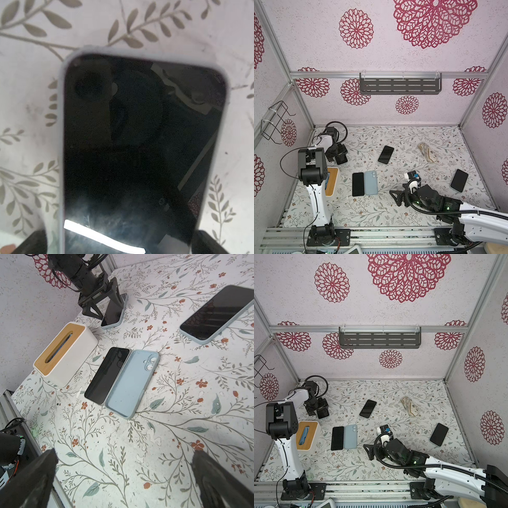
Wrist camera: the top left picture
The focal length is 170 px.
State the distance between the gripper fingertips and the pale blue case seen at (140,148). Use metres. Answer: about 0.049 metres
